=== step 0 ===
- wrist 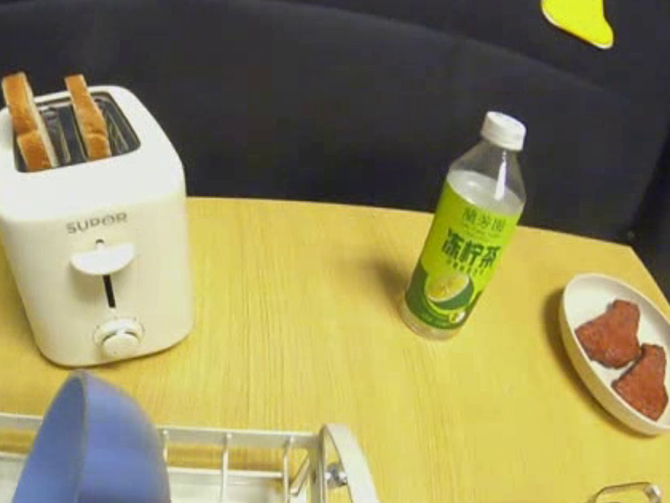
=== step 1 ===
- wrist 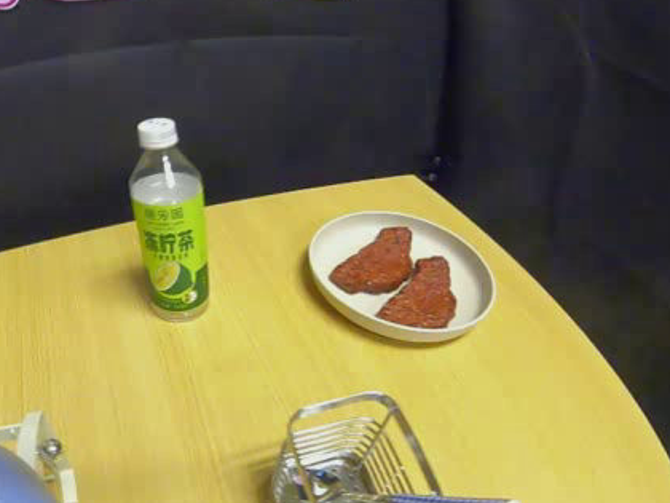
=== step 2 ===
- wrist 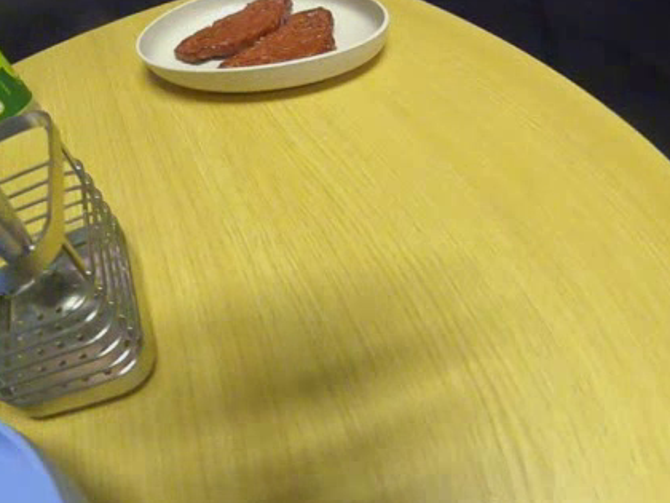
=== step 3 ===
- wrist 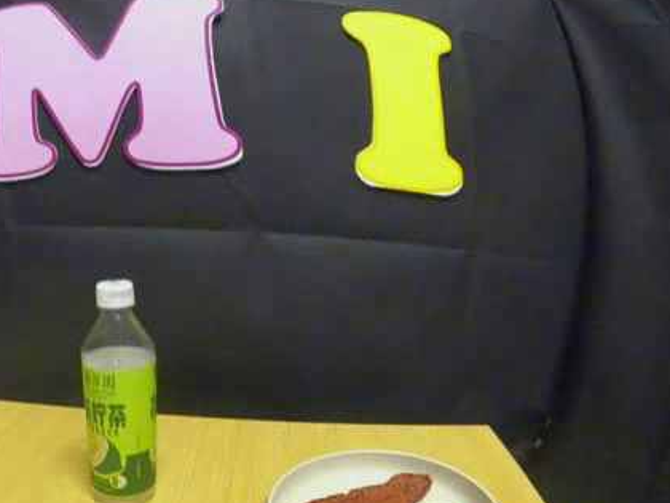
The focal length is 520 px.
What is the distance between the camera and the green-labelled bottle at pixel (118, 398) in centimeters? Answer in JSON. {"result_cm": 35.7}
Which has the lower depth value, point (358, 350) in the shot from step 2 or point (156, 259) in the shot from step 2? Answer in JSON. {"result": "point (358, 350) in the shot from step 2"}
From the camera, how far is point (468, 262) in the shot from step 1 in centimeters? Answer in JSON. {"result_cm": 60.4}
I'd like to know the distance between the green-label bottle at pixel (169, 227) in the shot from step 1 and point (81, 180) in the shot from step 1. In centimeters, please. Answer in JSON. {"result_cm": 29.4}
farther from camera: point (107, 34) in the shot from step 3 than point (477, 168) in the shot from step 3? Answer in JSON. {"result": false}
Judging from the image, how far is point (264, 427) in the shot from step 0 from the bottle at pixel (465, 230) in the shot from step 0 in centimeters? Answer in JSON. {"result_cm": 22.3}
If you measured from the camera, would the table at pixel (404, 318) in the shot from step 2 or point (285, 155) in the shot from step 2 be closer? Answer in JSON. {"result": "table at pixel (404, 318) in the shot from step 2"}
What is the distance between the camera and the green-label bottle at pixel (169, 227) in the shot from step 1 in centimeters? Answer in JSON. {"result_cm": 42.3}
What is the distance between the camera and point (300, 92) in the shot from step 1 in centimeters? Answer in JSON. {"result_cm": 76.5}
